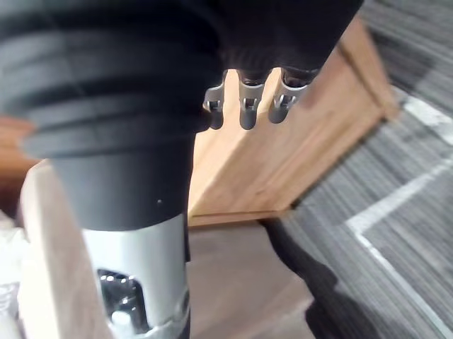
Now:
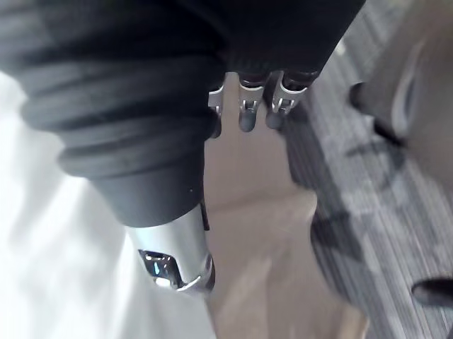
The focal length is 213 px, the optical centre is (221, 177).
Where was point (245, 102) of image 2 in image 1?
on the gripper
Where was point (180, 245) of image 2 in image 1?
on the gripper
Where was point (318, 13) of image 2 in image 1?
on the gripper
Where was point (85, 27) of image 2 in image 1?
on the gripper
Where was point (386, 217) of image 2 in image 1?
[418, 327]
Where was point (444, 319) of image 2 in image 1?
out of view
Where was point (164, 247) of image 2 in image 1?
on the gripper
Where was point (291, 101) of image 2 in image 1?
on the gripper
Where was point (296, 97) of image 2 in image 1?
on the gripper
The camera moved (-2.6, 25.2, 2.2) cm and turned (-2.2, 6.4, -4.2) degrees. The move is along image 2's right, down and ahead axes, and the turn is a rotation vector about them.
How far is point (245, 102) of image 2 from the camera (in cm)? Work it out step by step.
Match in image 1: it moves with the camera, so can't triangulate
Depth ≈ 16.5 cm
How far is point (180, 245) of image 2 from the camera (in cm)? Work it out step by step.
Match in image 1: it moves with the camera, so can't triangulate
Depth ≈ 7.2 cm
